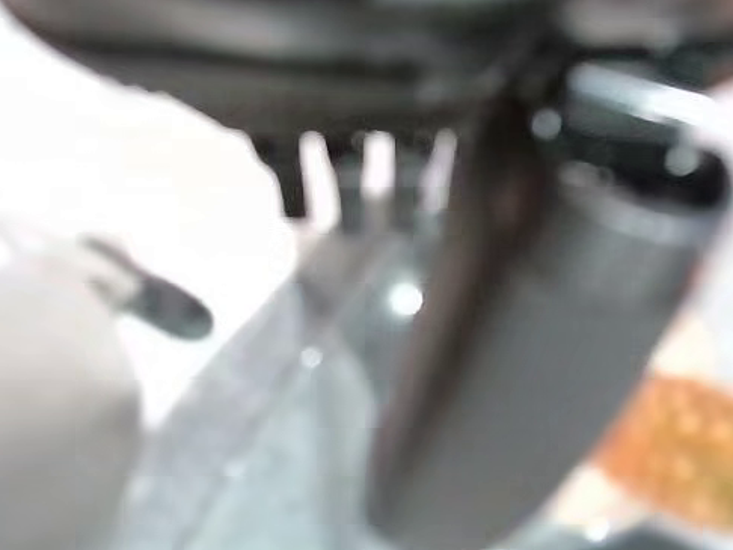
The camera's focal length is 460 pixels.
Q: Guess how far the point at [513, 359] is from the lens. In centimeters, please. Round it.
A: It's about 6 centimeters away.
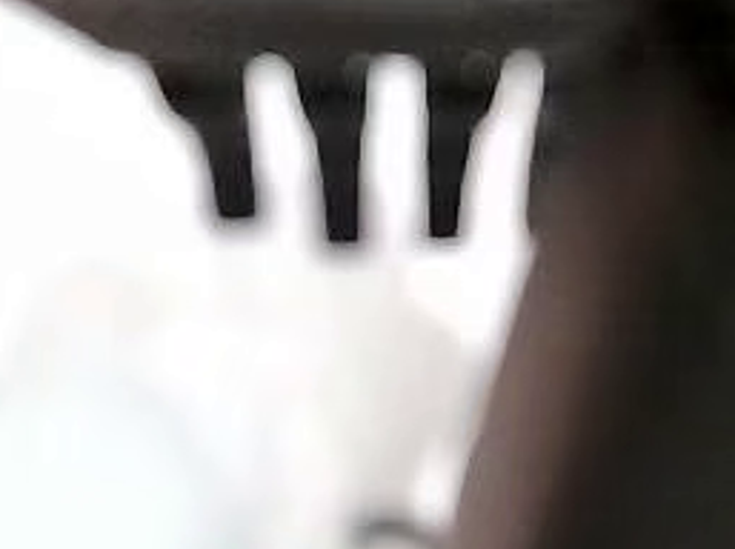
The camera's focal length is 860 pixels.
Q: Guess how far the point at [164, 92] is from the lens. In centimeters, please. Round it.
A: It's about 17 centimeters away.
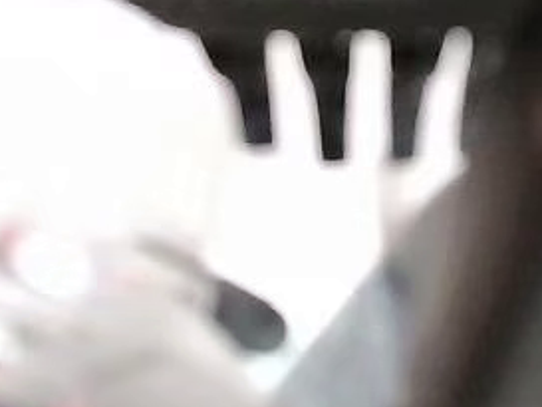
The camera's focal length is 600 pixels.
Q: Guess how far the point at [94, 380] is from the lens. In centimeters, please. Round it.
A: It's about 12 centimeters away.
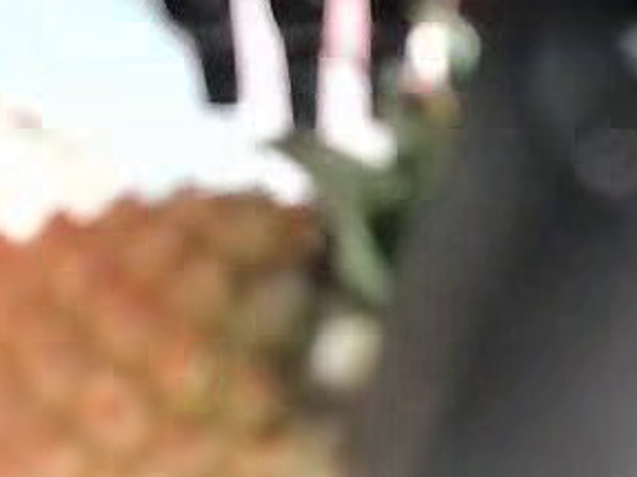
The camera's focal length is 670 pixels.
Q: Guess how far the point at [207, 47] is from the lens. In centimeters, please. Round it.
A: It's about 12 centimeters away.
